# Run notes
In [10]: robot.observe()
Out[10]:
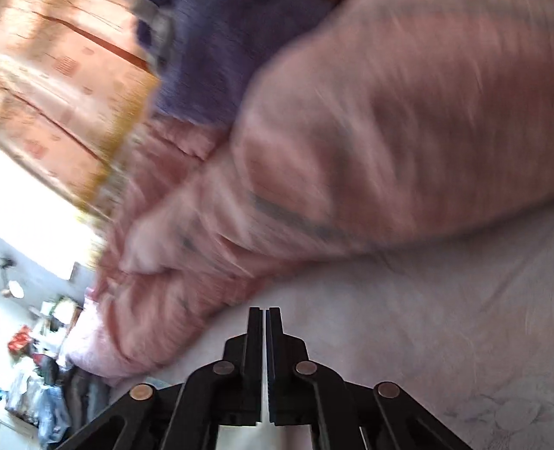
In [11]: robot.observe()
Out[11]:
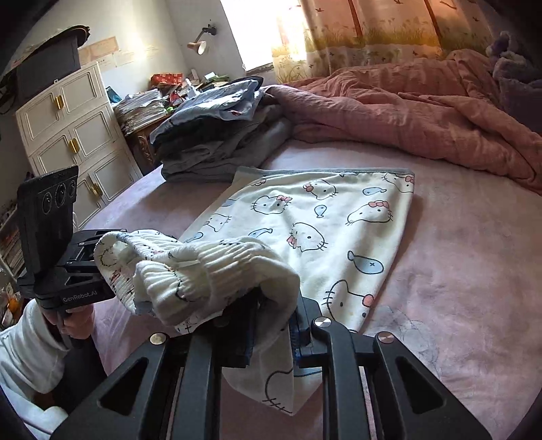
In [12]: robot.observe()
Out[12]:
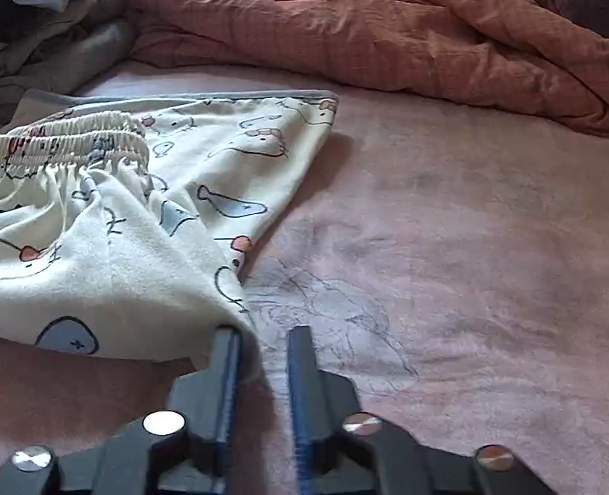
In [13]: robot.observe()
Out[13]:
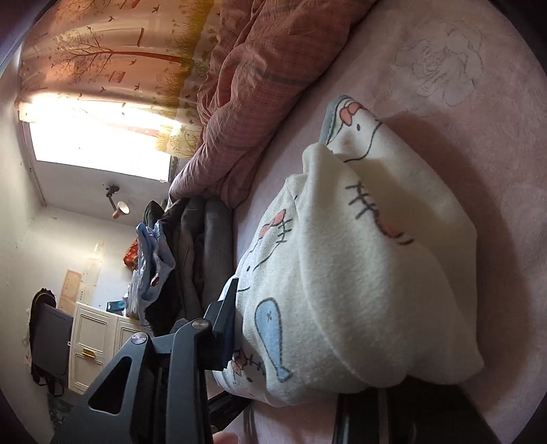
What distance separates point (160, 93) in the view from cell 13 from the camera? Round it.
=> ~84 centimetres.
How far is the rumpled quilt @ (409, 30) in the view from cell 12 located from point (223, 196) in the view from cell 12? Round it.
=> ~35 centimetres.
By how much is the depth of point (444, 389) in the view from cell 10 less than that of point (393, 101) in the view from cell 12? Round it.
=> 32 centimetres.
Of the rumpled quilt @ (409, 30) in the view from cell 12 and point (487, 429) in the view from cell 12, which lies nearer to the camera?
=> Point (487, 429) in the view from cell 12.
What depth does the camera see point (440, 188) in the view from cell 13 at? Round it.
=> ~5 centimetres.
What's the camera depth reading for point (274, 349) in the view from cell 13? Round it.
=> ~6 centimetres.
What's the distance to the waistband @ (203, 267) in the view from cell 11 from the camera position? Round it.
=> ~8 centimetres.
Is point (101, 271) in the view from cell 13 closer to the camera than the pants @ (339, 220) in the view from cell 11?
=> Nope.
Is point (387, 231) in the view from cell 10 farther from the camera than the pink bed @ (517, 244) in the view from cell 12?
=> Nope.
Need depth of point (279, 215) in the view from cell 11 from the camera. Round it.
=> ~24 centimetres.
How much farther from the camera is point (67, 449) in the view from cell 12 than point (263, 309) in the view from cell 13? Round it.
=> 3 centimetres.
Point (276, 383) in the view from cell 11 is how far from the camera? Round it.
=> ~9 centimetres.
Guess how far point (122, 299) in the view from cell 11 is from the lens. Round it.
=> ~10 centimetres.
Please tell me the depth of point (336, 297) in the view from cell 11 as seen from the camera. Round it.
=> ~13 centimetres.
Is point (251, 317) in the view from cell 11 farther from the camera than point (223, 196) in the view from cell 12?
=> Nope.
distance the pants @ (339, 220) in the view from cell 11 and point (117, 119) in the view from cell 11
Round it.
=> ~143 centimetres.
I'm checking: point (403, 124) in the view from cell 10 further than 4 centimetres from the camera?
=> Yep.
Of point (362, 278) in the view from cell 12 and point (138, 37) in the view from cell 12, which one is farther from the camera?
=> Point (138, 37) in the view from cell 12.
